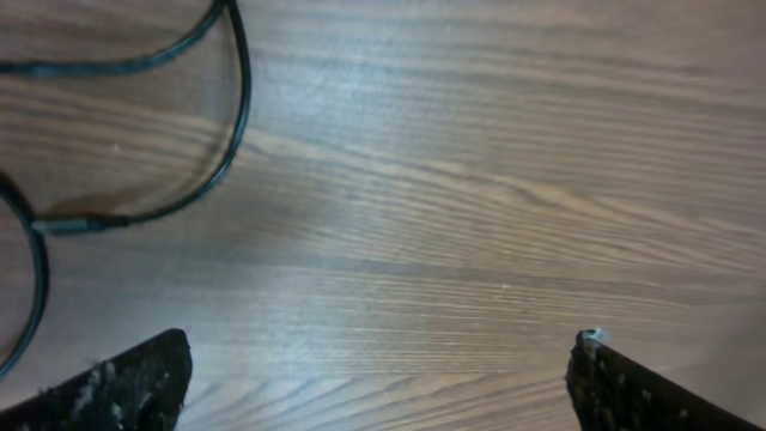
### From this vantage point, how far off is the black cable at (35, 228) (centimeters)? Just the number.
19.0

